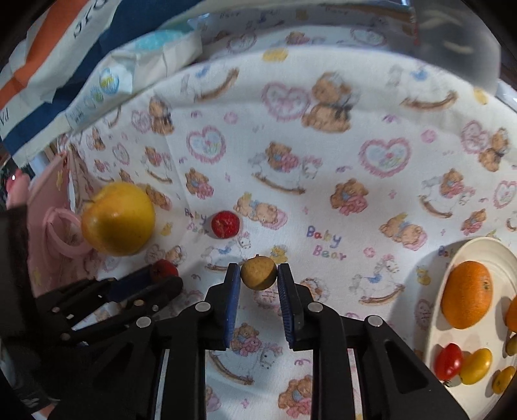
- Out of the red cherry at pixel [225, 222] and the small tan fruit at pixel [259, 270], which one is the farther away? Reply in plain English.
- From the camera's viewpoint, the farther of the red cherry at pixel [225, 222] and the small tan fruit at pixel [259, 270] is the red cherry.
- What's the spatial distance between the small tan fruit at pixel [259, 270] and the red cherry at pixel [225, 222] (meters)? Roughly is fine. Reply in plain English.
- The straight-line distance between the small tan fruit at pixel [259, 270] and the red cherry at pixel [225, 222] is 0.07m.
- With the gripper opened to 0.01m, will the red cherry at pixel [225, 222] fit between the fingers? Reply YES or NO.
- NO
